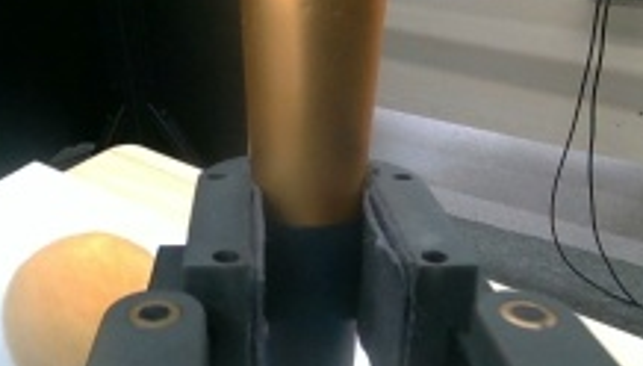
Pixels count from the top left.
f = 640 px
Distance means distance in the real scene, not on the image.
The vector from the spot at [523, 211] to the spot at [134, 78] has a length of 96.8 cm.
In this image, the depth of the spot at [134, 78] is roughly 140.0 cm.
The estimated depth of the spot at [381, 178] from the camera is 10.2 cm.
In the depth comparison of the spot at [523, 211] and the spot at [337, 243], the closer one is the spot at [337, 243].
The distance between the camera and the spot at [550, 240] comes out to 159.6 cm.
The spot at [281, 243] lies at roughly 9.5 cm from the camera.
